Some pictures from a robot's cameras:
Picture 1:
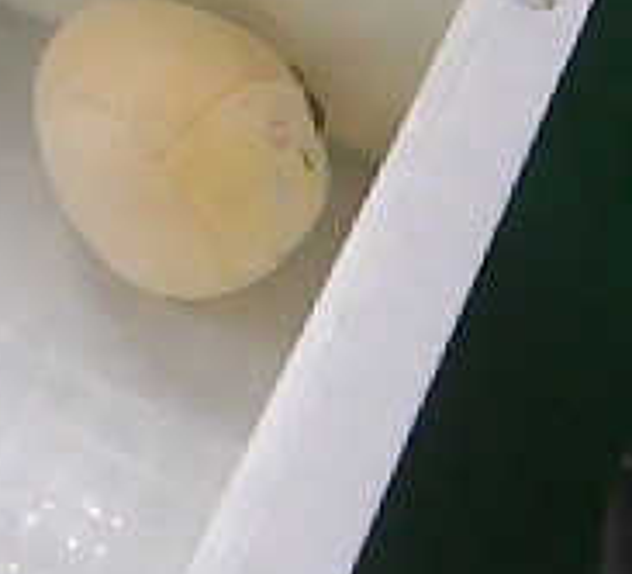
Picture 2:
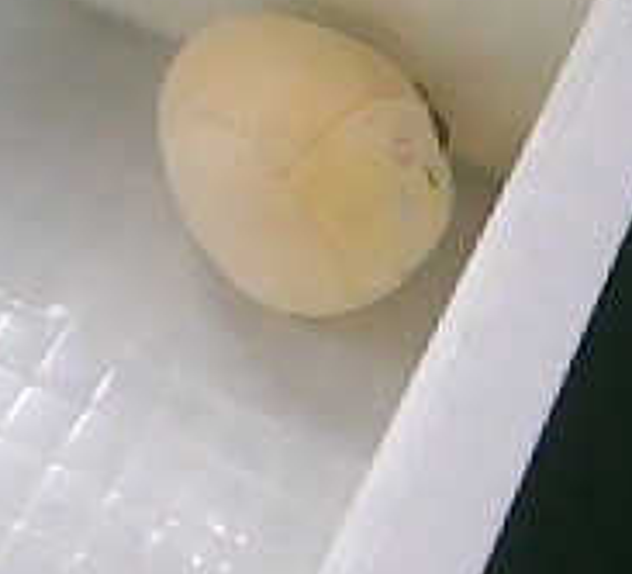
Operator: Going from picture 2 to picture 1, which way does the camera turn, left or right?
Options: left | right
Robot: right
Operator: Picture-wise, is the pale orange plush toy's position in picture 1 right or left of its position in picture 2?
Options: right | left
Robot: left
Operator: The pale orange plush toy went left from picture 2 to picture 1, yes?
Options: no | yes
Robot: yes
